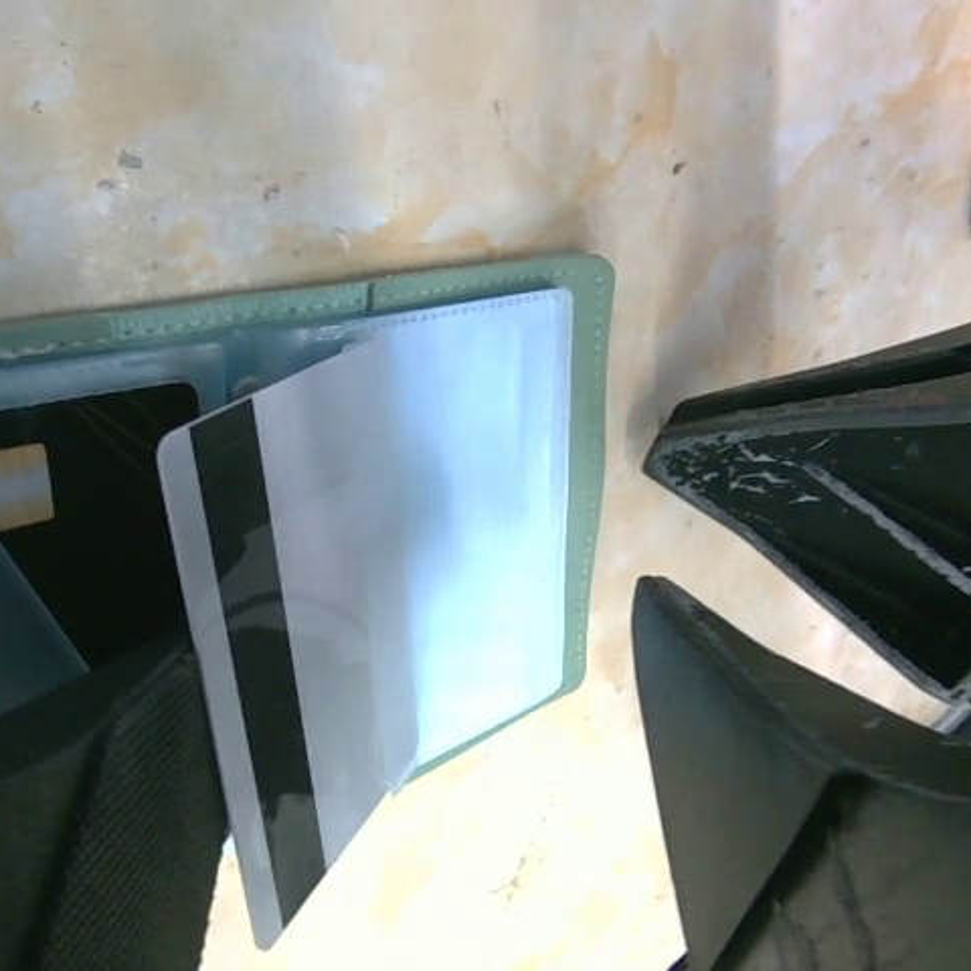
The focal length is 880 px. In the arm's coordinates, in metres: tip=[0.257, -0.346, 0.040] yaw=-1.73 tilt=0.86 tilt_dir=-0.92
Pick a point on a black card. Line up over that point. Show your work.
Black card: pixel (92, 474)
Where the gripper would land: (393, 571)
Error right in the picture ≈ -0.049 m
Error up in the picture ≈ 0.026 m
Picture right, in the arm's axes = (cos(yaw), sin(yaw)) = (cos(-1.73), sin(-1.73)) = (-0.159, -0.987)
Picture up, in the arm's axes = (-sin(yaw), cos(yaw)) = (0.987, -0.159)
Move = error right * picture right + error up * picture up = -0.049 * (-0.159, -0.987) + 0.026 * (0.987, -0.159) = (0.033, 0.044) m
Goal = tip + move = (0.257, -0.346) + (0.033, 0.044) = (0.290, -0.302) m
Length of the move = sqrt(0.033^2 + 0.044^2) = 0.055 m
Lined up before the move (within 0.02 m)? 0.055 >= 0.02, so no
